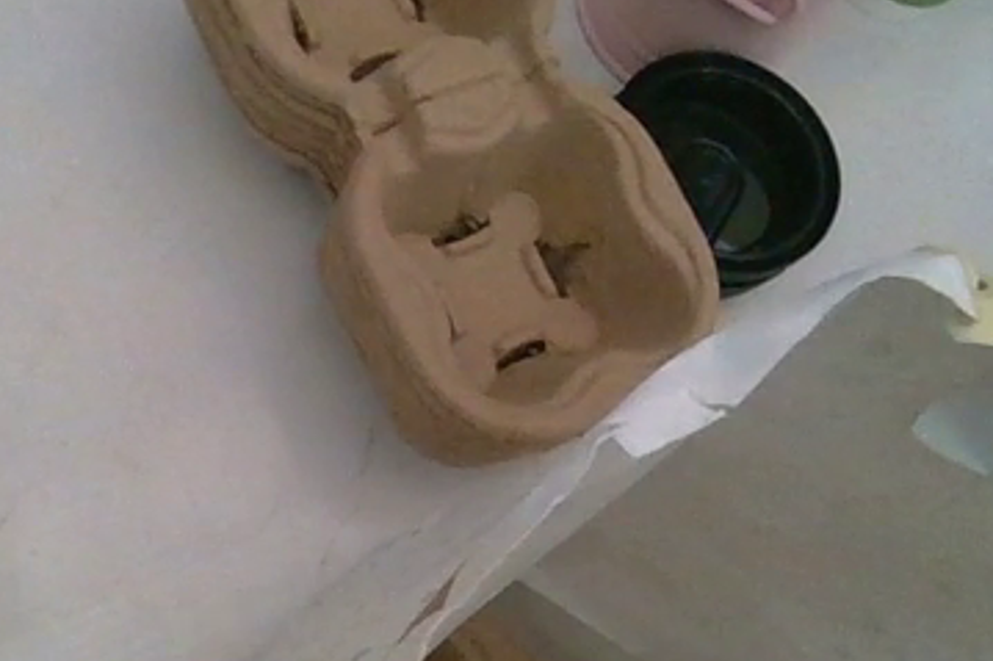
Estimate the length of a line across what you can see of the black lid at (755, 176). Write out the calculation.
Physical size ~ 8.5 cm
Endpoints: (689, 53), (798, 255)
Apparent size = sqrt((798 - 689)**2 + (255 - 53)**2) = 230 px
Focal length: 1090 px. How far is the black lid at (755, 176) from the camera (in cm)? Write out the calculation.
Depth = focal length * physical size / apparent size = 1090 * 8.5 / 230 = 40.3 cm
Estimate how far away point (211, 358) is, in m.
0.374
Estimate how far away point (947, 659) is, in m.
0.220
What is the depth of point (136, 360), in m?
0.368
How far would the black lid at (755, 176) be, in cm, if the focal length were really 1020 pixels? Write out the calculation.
Depth = focal length * physical size / apparent size = 1020 * 8.5 / 230 = 37.7 cm
